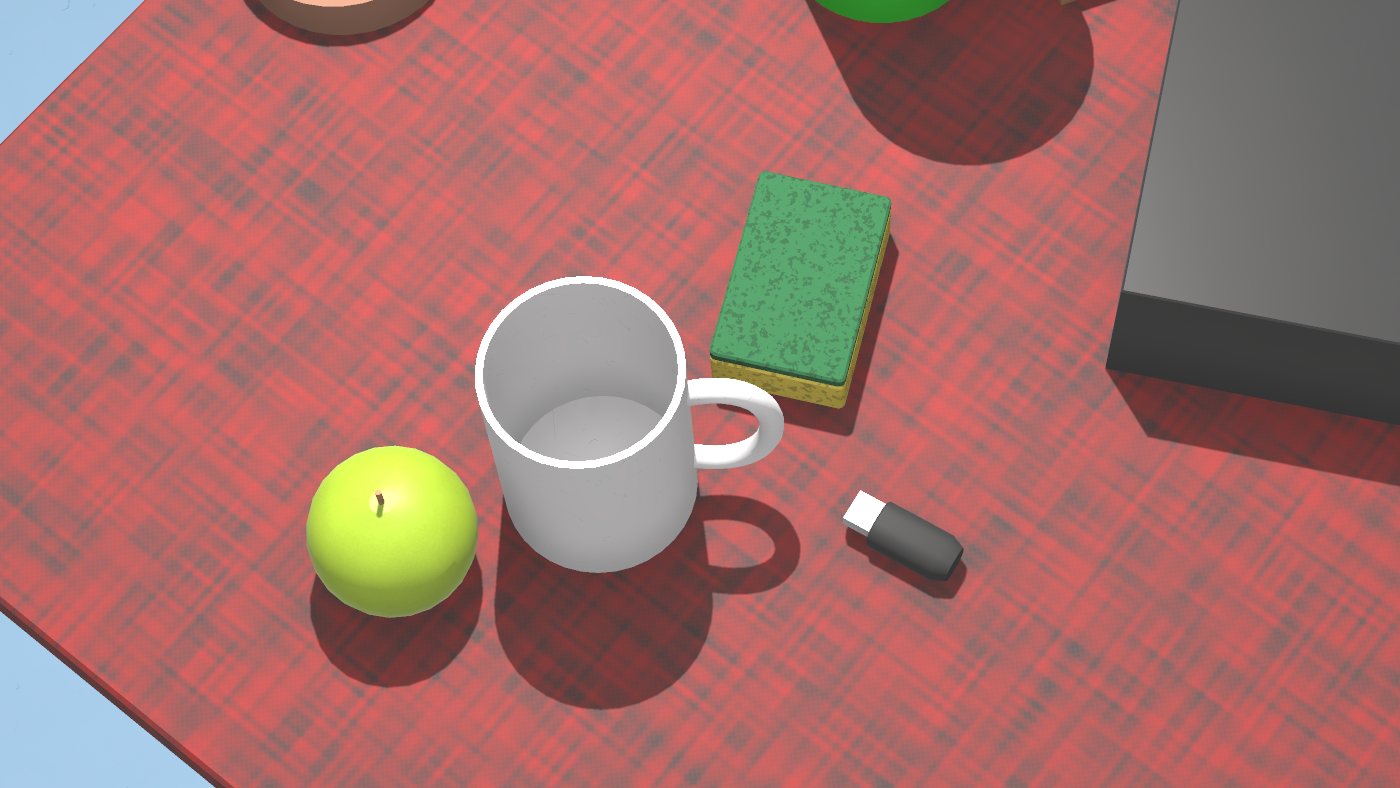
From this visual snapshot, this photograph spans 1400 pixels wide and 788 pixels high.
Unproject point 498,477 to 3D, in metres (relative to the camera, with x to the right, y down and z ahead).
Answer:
(-0.084, 0.035, 1.225)

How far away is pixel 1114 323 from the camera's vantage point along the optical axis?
3.915ft

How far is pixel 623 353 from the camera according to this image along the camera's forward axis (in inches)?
46.85

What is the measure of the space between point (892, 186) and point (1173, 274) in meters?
0.154

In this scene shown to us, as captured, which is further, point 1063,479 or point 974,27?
point 974,27

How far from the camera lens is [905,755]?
116.8cm

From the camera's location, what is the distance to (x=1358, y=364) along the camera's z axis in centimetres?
117.6

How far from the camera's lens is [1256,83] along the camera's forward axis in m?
1.202

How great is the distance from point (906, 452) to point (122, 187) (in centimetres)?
36.4

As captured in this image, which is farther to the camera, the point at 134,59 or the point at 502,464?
the point at 134,59

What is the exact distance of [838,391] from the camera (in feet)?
3.981

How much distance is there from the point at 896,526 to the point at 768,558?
2.18 inches

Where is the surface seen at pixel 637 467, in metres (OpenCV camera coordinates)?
(-0.024, 0.028, 1.119)

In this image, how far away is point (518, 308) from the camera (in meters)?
1.135

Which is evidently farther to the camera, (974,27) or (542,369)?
(974,27)

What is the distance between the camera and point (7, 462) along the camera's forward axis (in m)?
1.236
